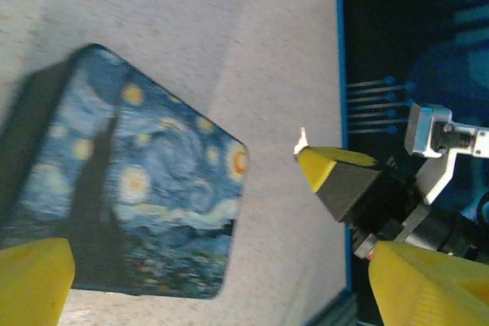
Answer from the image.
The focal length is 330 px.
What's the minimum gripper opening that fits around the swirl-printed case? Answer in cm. About 12.7 centimeters
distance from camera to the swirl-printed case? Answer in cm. About 19.7 centimeters
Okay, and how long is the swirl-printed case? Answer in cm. About 18.0 centimeters
